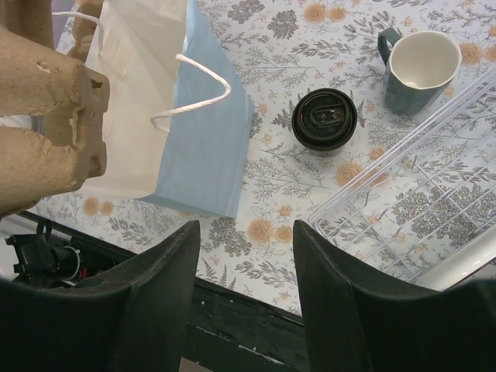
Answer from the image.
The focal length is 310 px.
Input: If the image were flipped horizontally, which would be further left, the black-lidded paper coffee cup or the grey handled mug?
1) the black-lidded paper coffee cup 2) the grey handled mug
Output: 2)
Input: To move the view from the black-lidded paper coffee cup over to the grey handled mug, should the camera pan right or left?
1) left 2) right
Output: 2)
